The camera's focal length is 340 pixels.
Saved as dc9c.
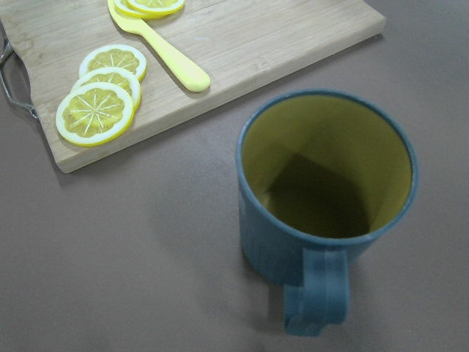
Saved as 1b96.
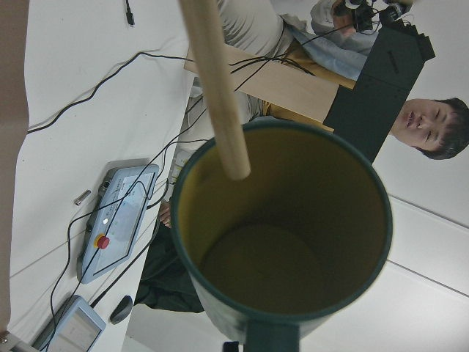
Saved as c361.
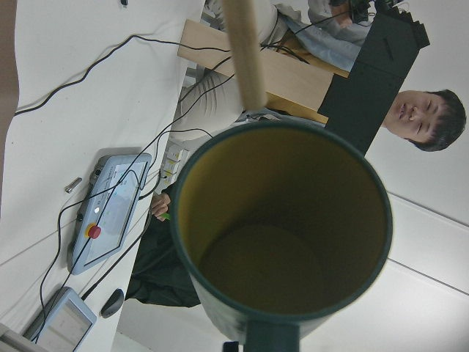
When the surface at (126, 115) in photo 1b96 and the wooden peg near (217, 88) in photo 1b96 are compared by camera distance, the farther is the surface at (126, 115) in photo 1b96.
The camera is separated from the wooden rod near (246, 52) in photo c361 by 9.8 cm.
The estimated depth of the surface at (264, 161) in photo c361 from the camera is 15.0 cm.
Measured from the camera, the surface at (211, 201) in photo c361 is 15.6 cm away.
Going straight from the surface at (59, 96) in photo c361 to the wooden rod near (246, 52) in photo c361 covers 55.0 cm.
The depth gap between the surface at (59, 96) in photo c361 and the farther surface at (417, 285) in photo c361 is 168.9 cm.
